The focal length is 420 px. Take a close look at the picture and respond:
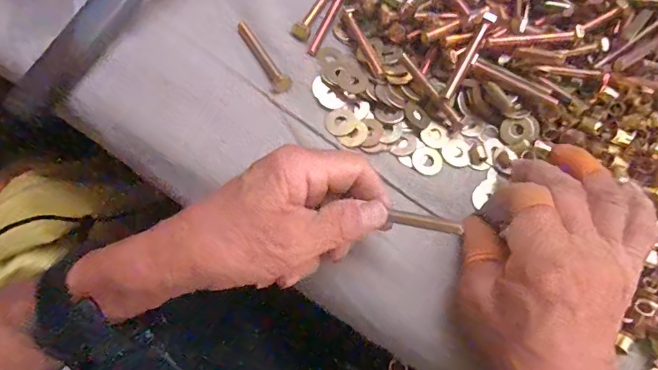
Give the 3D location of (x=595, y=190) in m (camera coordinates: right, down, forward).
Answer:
(0.140, 0.003, 0.220)

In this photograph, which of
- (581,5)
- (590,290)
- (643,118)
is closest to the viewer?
(590,290)

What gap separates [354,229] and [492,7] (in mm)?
199

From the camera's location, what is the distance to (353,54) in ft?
1.039

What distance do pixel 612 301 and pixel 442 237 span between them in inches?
3.74

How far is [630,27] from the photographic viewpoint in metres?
0.296

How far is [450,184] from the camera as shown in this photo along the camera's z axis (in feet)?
0.926

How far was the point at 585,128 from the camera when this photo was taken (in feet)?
0.912

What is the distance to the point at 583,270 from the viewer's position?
0.193 metres

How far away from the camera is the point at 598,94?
0.277 meters

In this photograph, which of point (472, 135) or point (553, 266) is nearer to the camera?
point (553, 266)

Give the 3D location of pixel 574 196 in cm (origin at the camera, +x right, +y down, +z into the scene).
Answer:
(12.9, 0.6, 22.0)

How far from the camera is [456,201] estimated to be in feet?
0.904

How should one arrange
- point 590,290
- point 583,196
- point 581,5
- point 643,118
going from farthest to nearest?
point 581,5, point 643,118, point 583,196, point 590,290

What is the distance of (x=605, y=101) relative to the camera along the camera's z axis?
27.7cm

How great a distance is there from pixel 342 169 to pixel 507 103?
146 millimetres

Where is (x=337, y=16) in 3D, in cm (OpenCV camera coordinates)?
(0.7, -13.0, 32.2)

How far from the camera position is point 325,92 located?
296mm

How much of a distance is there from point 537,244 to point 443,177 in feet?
0.308

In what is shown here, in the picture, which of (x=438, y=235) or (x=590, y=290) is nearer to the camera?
(x=590, y=290)

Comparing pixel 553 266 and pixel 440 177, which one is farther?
pixel 440 177

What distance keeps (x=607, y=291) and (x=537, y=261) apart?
3.6cm

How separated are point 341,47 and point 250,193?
0.549 feet
